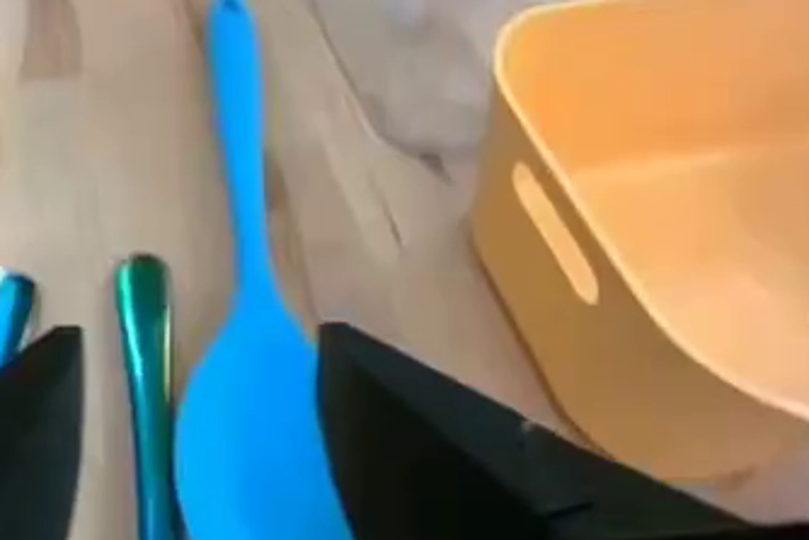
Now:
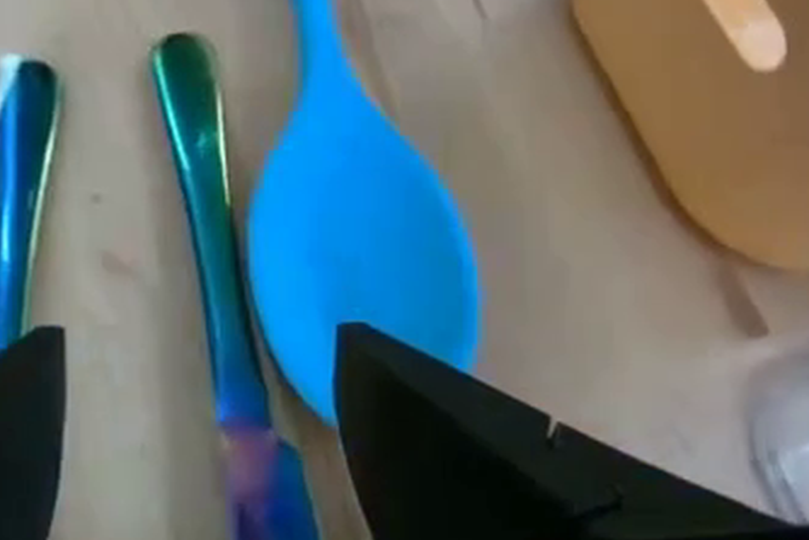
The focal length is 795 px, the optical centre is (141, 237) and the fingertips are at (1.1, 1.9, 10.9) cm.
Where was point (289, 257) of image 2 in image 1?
[211, 453]
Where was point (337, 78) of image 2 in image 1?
[264, 297]
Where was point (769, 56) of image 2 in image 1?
[590, 293]
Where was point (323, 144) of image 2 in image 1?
[247, 353]
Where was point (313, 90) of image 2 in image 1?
[242, 307]
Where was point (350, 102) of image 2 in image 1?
[272, 318]
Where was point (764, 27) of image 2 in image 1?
[583, 270]
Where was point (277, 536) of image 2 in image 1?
out of view
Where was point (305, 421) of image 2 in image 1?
out of view
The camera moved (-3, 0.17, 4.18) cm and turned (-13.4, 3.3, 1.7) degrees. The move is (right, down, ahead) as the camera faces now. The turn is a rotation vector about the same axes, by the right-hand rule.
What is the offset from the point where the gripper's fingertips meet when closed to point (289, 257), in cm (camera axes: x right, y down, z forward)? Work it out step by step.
Match in image 1: (211, 453)
Lens distortion: small
With the camera's turn undone = (211, 453) rotated by (13.4, -3.3, -1.7) degrees = (167, 260)
Disparity in x = 167 - 289 = -122 px
Pixels from centre = 167 - 141 = 26 px
Depth = (focal length · move right - pixels from centre · move ahead) / disparity = (795 · (-3) - 26 · 4.18) / (-122) = (-2385 - 108.68) / (-122) = -2493.68 / (-122) = 20.4 cm
Right of the camera = (x - centre x) · depth / focal length = (289 - 141) · 20.4 / 795 = 3.8 cm
Down from the camera = (y - centre y) · depth / focal length = (257 - 237) · 20.4 / 795 = 0.5 cm
Offset = (right, down, depth) - fingertips = (3.8, 0.5, 20.4) - (1.1, 1.9, 10.9) = (2.7, -1.4, 9.5) cm
Between the fingers? no
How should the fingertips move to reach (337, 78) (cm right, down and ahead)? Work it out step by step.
Match in image 1: (264, 297)
Lens distortion: small
With the camera's turn undone = (264, 297) rotated by (13.4, -3.3, -1.7) degrees = (217, 107)
Disparity in x = 217 - 337 = -120 px
Pixels from centre = 217 - 141 = 76 px
Depth = (focal length · move right - pixels from centre · move ahead) / disparity = (795 · (-3) - 76 · 4.18) / (-120) = (-2385 - 317.68) / (-120) = -2702.68 / (-120) = 22.5 cm
Right of the camera = (x - centre x) · depth / focal length = (337 - 141) · 22.5 / 795 = 5.5 cm
Down from the camera = (y - centre y) · depth / focal length = (78 - 237) · 22.5 / 795 = -4.5 cm
Offset = (right, down, depth) - fingertips = (5.5, -4.5, 22.5) - (1.1, 1.9, 10.9) = (4.4, -6.4, 11.6) cm
Between the fingers? no
